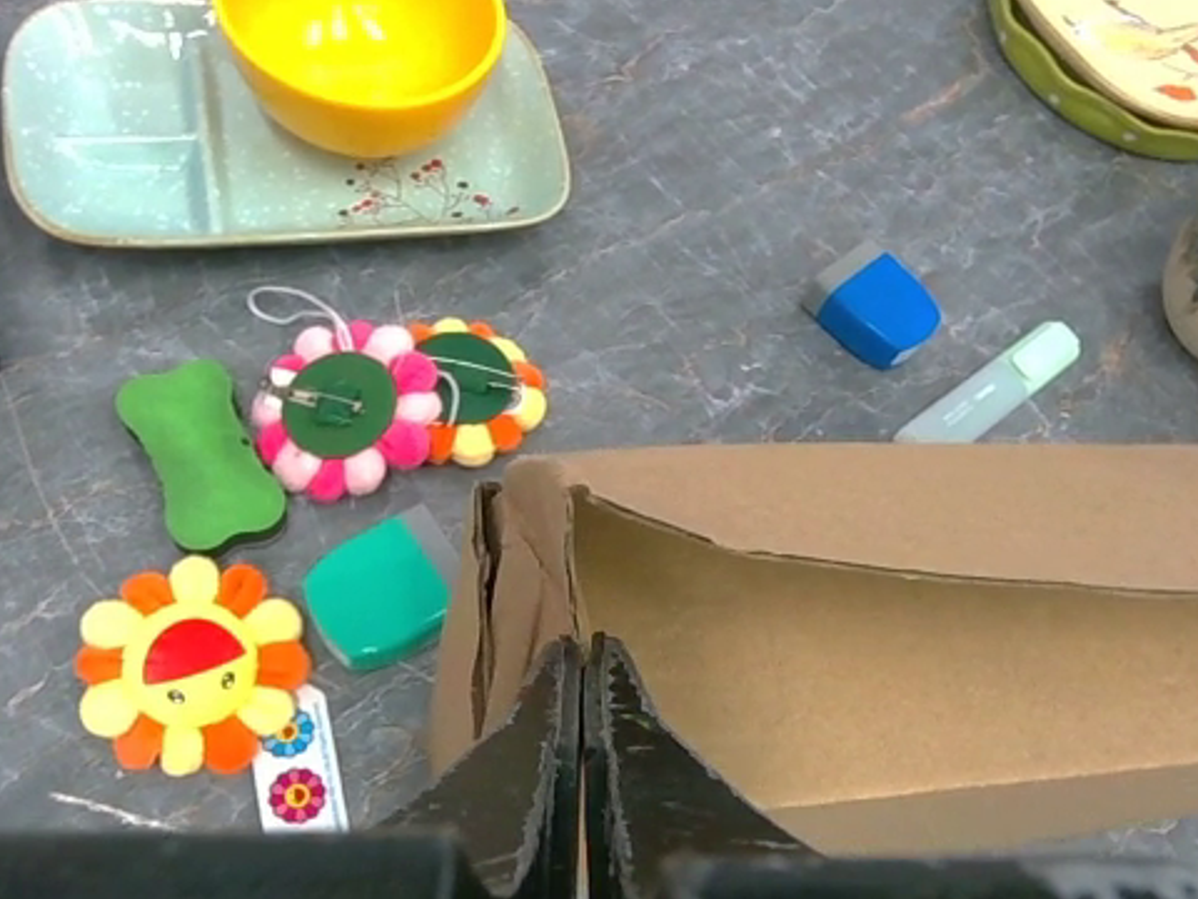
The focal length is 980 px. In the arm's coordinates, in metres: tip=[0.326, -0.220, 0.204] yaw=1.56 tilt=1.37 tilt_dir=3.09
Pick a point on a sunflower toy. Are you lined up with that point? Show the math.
Sunflower toy: pixel (190, 663)
Spot straight below the gripper: (476, 873)
Error right in the image ≈ -0.095 m
Error up in the image ≈ 0.055 m
Image right, in the arm's axes = (cos(yaw), sin(yaw)) = (cos(1.56), sin(1.56)) = (0.011, 1.000)
Image up, in the arm's axes = (-sin(yaw), cos(yaw)) = (-1.000, 0.011)
Move = error right * image right + error up * image up = -0.095 * (0.011, 1.000) + 0.055 * (-1.000, 0.011) = (-0.056, -0.094) m
Goal = tip + move = (0.326, -0.220) + (-0.056, -0.094) = (0.270, -0.314) m
Distance to move = sqrt((-0.056)^2 + (-0.094)^2) = 0.109 m
Lined up (within 0.02 m)? 0.109 >= 0.02, so no
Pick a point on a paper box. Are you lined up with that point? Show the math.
Paper box: pixel (927, 650)
Spot straight below the gripper: (476, 873)
Error right in the image ≈ 0.068 m
Error up in the image ≈ 0.014 m
Image right, in the arm's axes = (cos(yaw), sin(yaw)) = (cos(1.56), sin(1.56)) = (0.011, 1.000)
Image up, in the arm's axes = (-sin(yaw), cos(yaw)) = (-1.000, 0.011)
Move = error right * image right + error up * image up = 0.068 * (0.011, 1.000) + 0.014 * (-1.000, 0.011) = (-0.013, 0.068) m
Goal = tip + move = (0.326, -0.220) + (-0.013, 0.068) = (0.313, -0.152) m
Distance to move = sqrt((-0.013)^2 + 0.068^2) = 0.069 m
Lined up (within 0.02 m)? 0.069 >= 0.02, so no
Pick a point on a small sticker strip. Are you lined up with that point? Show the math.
Small sticker strip: pixel (295, 765)
Spot straight below the gripper: (476, 873)
Error right in the image ≈ -0.060 m
Error up in the image ≈ 0.030 m
Image right, in the arm's axes = (cos(yaw), sin(yaw)) = (cos(1.56), sin(1.56)) = (0.011, 1.000)
Image up, in the arm's axes = (-sin(yaw), cos(yaw)) = (-1.000, 0.011)
Move = error right * image right + error up * image up = -0.060 * (0.011, 1.000) + 0.030 * (-1.000, 0.011) = (-0.031, -0.060) m
Goal = tip + move = (0.326, -0.220) + (-0.031, -0.060) = (0.295, -0.280) m
Distance to move = sqrt((-0.031)^2 + (-0.060)^2) = 0.068 m
Lined up (within 0.02 m)? 0.068 >= 0.02, so no
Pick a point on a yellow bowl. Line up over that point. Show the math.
Yellow bowl: pixel (368, 41)
Spot straight below the gripper: (476, 873)
Error right in the image ≈ -0.070 m
Error up in the image ≈ 0.324 m
Image right, in the arm's axes = (cos(yaw), sin(yaw)) = (cos(1.56), sin(1.56)) = (0.011, 1.000)
Image up, in the arm's axes = (-sin(yaw), cos(yaw)) = (-1.000, 0.011)
Move = error right * image right + error up * image up = -0.070 * (0.011, 1.000) + 0.324 * (-1.000, 0.011) = (-0.325, -0.066) m
Goal = tip + move = (0.326, -0.220) + (-0.325, -0.066) = (0.001, -0.286) m
Distance to move = sqrt((-0.325)^2 + (-0.066)^2) = 0.332 m
Lined up already (within 0.02 m)? 0.332 >= 0.02, so no
